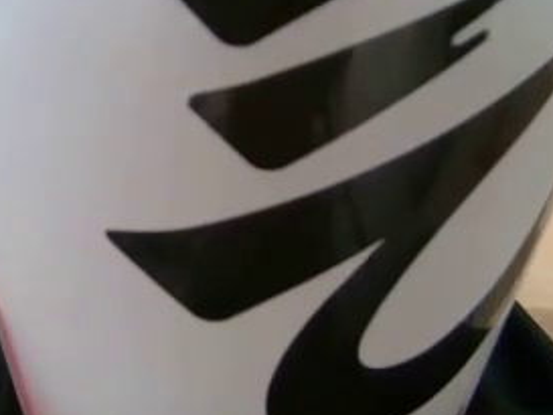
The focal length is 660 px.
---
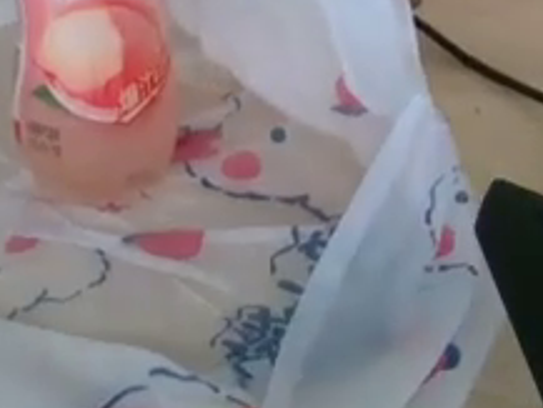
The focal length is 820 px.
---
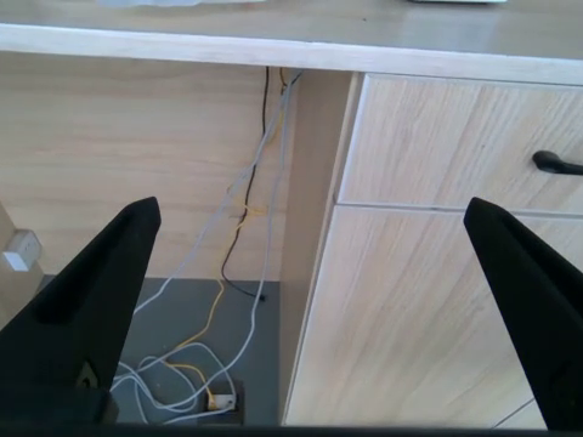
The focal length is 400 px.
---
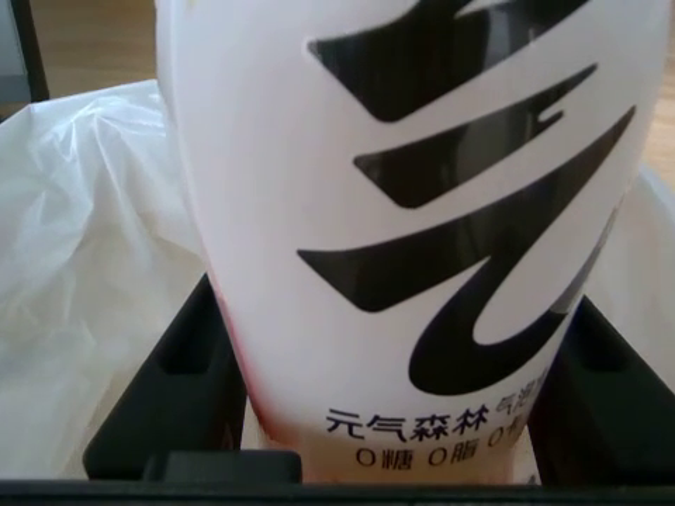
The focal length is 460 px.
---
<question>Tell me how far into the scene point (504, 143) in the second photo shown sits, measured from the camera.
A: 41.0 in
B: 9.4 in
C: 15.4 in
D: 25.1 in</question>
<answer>C</answer>
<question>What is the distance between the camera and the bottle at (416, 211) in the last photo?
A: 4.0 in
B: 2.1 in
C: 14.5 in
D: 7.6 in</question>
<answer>B</answer>
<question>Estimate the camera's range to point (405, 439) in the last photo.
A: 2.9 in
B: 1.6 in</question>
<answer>A</answer>
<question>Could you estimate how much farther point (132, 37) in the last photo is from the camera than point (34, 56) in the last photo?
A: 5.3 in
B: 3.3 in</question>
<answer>B</answer>
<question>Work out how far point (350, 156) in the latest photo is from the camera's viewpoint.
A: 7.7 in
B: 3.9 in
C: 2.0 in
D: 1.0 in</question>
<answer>C</answer>
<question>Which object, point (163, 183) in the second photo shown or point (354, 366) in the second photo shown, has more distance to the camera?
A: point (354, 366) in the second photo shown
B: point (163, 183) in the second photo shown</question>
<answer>B</answer>
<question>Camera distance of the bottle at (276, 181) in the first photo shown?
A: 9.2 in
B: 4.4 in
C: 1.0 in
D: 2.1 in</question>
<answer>D</answer>
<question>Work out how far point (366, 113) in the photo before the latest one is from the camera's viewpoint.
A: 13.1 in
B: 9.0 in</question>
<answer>A</answer>
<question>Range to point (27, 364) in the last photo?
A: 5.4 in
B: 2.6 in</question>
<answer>A</answer>
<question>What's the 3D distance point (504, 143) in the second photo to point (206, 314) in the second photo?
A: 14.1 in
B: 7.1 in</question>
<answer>B</answer>
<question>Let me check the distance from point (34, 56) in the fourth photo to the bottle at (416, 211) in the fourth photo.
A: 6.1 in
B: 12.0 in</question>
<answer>B</answer>
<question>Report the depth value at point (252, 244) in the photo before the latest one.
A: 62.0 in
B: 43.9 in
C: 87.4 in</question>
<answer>B</answer>
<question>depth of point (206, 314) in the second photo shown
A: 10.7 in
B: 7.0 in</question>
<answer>A</answer>
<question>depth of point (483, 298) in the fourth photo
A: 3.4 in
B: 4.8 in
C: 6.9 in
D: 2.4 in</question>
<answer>D</answer>
